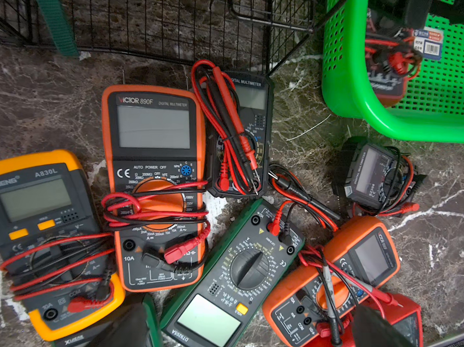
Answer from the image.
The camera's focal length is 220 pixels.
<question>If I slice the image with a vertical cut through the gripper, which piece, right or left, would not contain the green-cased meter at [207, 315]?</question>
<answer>right</answer>
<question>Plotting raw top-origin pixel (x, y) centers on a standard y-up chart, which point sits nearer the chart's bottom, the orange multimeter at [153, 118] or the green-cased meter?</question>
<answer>the orange multimeter</answer>
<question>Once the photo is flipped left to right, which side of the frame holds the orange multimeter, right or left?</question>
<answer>right</answer>
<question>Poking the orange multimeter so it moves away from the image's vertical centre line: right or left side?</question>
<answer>right</answer>
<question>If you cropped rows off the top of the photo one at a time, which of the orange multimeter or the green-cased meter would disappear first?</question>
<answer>the orange multimeter</answer>
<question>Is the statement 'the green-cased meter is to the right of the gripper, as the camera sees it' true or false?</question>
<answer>false</answer>
